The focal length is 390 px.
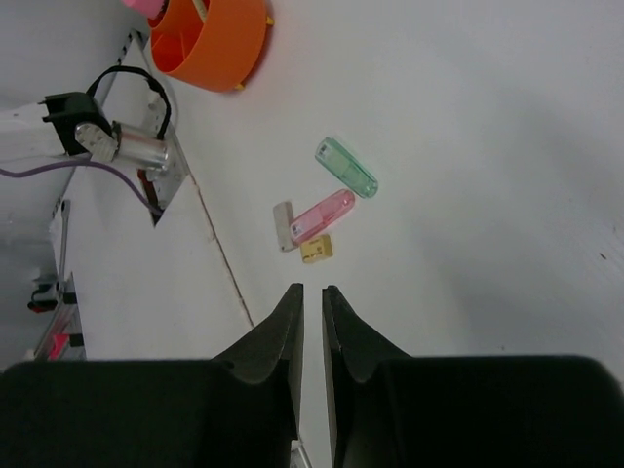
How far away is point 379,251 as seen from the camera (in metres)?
0.353

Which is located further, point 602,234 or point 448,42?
point 448,42

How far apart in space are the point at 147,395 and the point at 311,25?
480mm

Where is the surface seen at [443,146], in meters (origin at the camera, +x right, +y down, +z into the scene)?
(0.104, -0.077, 0.320)

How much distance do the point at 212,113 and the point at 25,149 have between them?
25.2 centimetres

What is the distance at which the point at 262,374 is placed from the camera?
0.216 feet

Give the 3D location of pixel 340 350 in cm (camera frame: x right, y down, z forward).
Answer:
(0.5, 2.5, 8.5)

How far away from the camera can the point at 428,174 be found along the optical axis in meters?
0.327

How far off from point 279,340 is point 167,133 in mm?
637

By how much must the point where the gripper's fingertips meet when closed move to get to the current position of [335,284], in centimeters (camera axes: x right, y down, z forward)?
(2.0, 2.4, 23.5)

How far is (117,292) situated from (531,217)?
2.364 ft

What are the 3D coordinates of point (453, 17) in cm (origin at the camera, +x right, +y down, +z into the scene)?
(11.5, -18.8, 32.3)

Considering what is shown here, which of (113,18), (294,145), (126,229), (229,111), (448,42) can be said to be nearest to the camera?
(448,42)

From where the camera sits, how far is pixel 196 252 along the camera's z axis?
557 millimetres

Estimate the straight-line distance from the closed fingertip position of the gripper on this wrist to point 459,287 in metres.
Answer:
0.191

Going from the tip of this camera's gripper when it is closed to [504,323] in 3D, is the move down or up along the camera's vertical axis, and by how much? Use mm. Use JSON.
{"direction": "down", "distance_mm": 40}

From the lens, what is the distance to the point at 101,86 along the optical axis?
86.5cm

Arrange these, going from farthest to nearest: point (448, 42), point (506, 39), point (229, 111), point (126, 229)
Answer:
point (126, 229), point (229, 111), point (448, 42), point (506, 39)

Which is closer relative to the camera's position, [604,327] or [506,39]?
[604,327]

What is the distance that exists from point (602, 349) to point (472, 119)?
0.187m

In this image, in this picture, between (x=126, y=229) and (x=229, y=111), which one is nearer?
(x=229, y=111)

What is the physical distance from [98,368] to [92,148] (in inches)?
24.09

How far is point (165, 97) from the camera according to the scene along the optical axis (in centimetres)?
62.0

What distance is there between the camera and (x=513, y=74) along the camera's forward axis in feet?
0.942

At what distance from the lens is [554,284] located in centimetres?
25.8

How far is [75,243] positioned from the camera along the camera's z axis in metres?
0.922

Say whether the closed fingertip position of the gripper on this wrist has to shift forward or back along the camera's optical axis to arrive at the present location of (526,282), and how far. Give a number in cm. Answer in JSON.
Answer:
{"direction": "forward", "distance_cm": 12.1}
